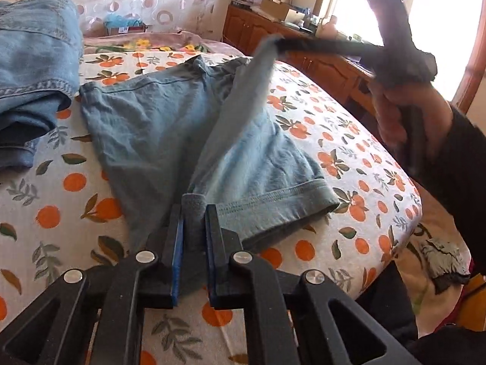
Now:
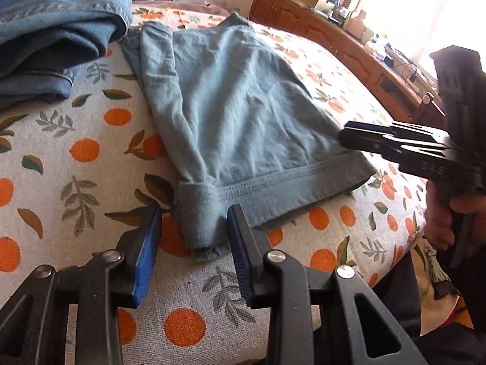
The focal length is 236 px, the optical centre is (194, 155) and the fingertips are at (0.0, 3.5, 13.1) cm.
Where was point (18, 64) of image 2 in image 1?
out of view
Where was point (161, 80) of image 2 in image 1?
[111, 142]
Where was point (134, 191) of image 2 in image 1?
[89, 252]
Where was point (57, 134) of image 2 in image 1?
[25, 203]
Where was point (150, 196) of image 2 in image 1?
[103, 255]
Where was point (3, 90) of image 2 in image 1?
out of view
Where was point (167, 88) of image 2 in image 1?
[116, 150]
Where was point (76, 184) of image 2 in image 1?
[43, 248]
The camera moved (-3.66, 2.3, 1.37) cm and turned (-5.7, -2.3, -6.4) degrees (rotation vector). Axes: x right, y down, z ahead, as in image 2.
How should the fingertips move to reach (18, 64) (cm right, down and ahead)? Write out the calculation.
Match in image 1: out of view, so can't triangulate
Depth by eye ≈ 11.7 cm
Right of the camera ≈ -11.9 cm
Down from the camera ≈ -6.1 cm
Offset = (right, down, depth) - fingertips = (-11.9, -6.1, 11.7) - (0.0, 3.5, 13.1) = (-11.9, -9.6, -1.4) cm
Would the fingertips close on that exact spot? no
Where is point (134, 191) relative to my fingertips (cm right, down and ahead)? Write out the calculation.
Match in image 1: (89, 252)
Lens distortion: too large to triangulate
Depth by eye ≈ 13.5 cm
Right of the camera ≈ -3.6 cm
Down from the camera ≈ 2.1 cm
Offset = (right, down, depth) - fingertips = (-3.6, 2.1, 13.5) - (0.0, 3.5, 13.1) = (-3.6, -1.4, 0.4) cm
Would the fingertips close on that exact spot? maybe
